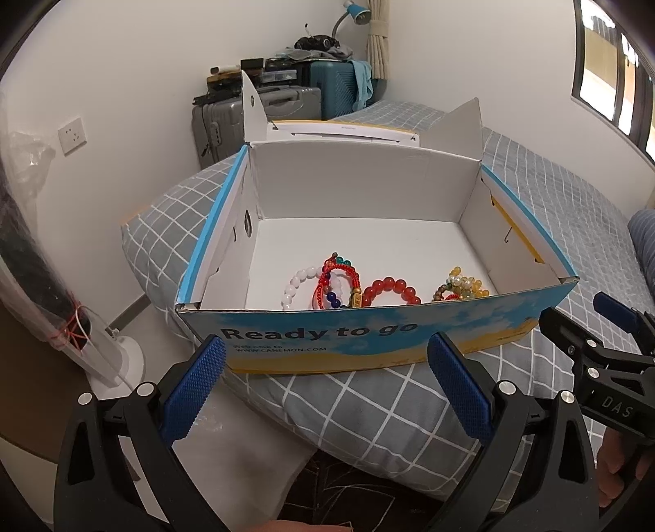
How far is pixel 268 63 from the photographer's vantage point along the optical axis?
73.7cm

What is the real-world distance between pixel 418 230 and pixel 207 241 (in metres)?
0.297

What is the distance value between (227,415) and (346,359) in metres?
0.673

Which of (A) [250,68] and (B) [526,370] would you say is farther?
(A) [250,68]

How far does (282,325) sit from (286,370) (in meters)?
0.088

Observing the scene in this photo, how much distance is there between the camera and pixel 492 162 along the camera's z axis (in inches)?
27.84

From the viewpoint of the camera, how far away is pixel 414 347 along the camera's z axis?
0.185m

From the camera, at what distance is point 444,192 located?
33.5 cm

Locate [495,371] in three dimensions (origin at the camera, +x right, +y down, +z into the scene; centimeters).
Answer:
(18.0, 10.9, 20.5)

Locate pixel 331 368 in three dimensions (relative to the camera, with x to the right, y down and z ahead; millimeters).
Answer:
(5, 86, 205)

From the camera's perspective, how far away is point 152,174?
67.0 centimetres

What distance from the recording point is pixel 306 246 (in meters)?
0.322

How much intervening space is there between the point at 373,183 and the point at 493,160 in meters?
0.742

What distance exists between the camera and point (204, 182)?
1.373ft

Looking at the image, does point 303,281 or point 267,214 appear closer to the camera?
point 303,281

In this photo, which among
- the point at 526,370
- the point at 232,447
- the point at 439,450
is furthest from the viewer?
the point at 232,447

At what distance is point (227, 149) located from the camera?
2.190 feet
